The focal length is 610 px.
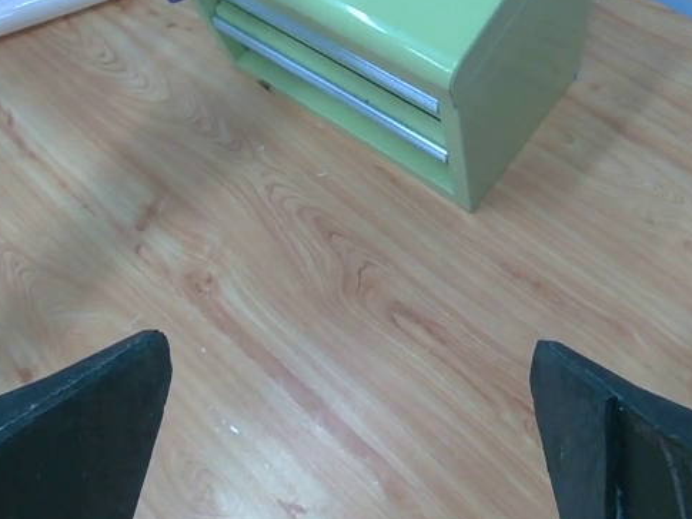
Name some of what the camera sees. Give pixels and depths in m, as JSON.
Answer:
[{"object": "tube", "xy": [23, 14], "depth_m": 0.653}, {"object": "chest", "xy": [380, 17], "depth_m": 0.329}]

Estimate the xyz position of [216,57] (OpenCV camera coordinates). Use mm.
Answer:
(-124, -195, 600)

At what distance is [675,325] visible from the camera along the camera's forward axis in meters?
0.415

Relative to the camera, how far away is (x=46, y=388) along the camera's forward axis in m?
0.108

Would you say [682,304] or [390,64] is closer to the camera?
[390,64]

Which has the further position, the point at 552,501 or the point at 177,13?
the point at 177,13

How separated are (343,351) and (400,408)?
6.2 cm

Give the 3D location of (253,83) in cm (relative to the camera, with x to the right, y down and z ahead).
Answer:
(-8.6, -16.4, 57.8)

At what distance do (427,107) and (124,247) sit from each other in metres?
0.312

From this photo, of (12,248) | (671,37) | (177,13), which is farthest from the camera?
(177,13)

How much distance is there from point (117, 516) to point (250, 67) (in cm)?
49.7

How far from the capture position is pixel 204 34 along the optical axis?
0.613 meters

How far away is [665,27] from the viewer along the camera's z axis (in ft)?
1.628

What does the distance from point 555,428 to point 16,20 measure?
71.9cm

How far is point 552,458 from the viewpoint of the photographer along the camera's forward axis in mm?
126

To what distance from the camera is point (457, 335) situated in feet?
1.477

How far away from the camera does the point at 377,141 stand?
0.502 metres

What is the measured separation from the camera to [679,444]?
76 millimetres
